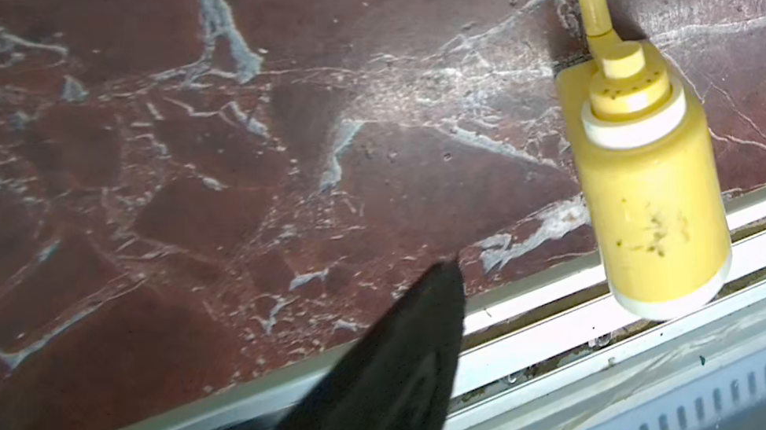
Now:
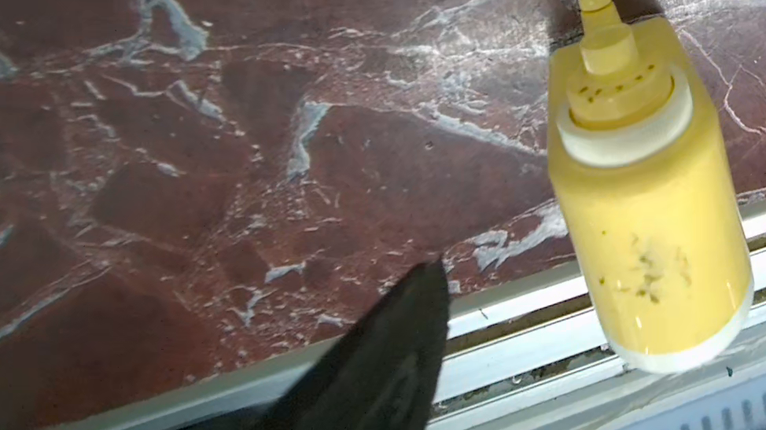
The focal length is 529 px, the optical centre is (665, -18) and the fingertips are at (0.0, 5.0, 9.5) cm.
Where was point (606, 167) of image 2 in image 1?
[625, 148]
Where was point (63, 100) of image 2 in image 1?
[125, 120]
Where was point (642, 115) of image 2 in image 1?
[651, 109]
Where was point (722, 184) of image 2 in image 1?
[709, 165]
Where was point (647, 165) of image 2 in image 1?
[656, 146]
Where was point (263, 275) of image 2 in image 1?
[287, 283]
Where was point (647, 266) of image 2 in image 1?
[656, 225]
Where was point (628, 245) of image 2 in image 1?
[642, 209]
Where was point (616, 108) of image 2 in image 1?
[632, 104]
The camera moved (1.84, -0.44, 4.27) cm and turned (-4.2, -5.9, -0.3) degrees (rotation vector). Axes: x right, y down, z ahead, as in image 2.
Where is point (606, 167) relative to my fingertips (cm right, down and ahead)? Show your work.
Same point in image 1: (625, 148)
Lens distortion: small
With the camera's turn undone = (625, 148) rotated by (4.2, 5.9, 0.3) degrees = (679, 106)
Disparity in x = 679 - 606 = 73 px
Pixels from centre = 679 - 665 = 14 px
Depth = (focal length × move right - pixels from centre × move ahead) / disparity = (529 × 1.84 - 14 × 4.27) / 73 = (973.36 - 59.78) / 73 = 913.58 / 73 = 12.5 cm
Right of the camera ≈ -1.4 cm
Down from the camera ≈ 4.1 cm
From the fingertips = (right, down, depth) - fingertips = (-1.4, 4.1, 12.5) - (0.0, 5.0, 9.5) = (-1.4, -0.9, 3.0) cm
Between the fingers? no
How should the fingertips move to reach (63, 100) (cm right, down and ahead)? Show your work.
Same point in image 1: (125, 120)
Lens distortion: small
With the camera's turn undone = (125, 120) rotated by (4.2, 5.9, 0.3) degrees = (232, 66)
Disparity in x = 232 - 63 = 169 px
Pixels from centre = 232 - 665 = -433 px
Depth = (focal length × move right - pixels from centre × move ahead) / disparity = (529 × 1.84 - (-433) × 4.27) / 169 = (973.36 - (-1848.91)) / 169 = 2822.27 / 169 = 16.7 cm
Right of the camera ≈ -19.1 cm
Down from the camera ≈ 3.5 cm
From the fingertips = (right, down, depth) - fingertips = (-19.1, 3.5, 16.7) - (0.0, 5.0, 9.5) = (-19.1, -1.5, 7.2) cm
Between the fingers? no
